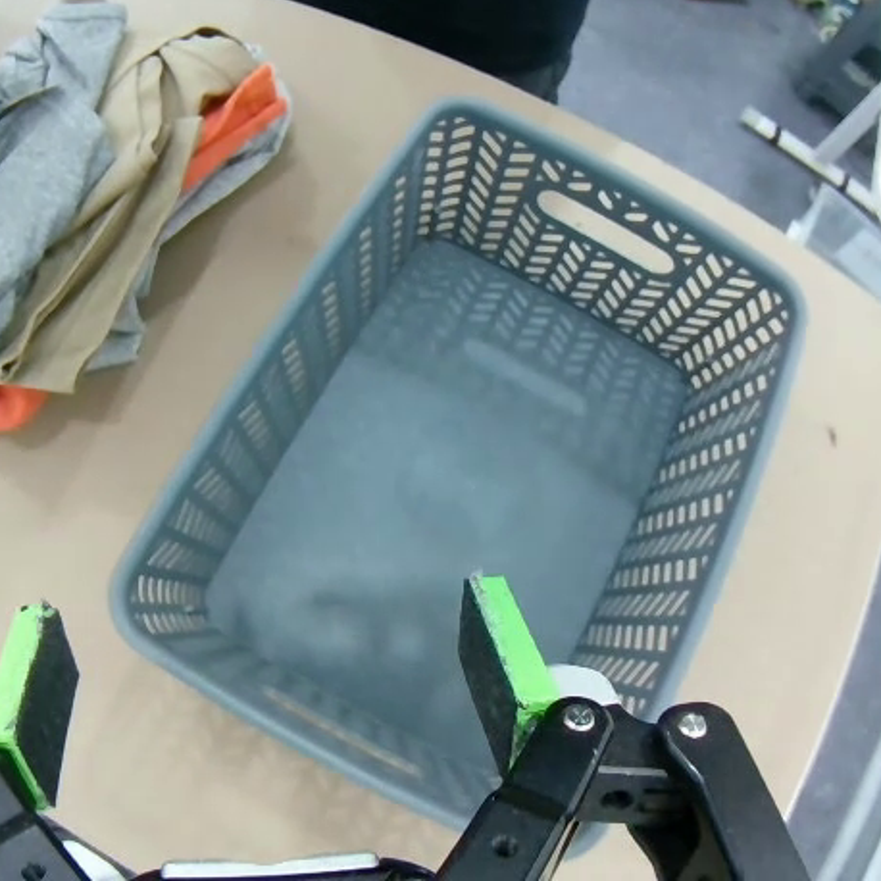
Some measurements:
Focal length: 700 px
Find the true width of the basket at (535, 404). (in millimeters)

221 millimeters

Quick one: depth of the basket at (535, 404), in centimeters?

42.0 centimeters

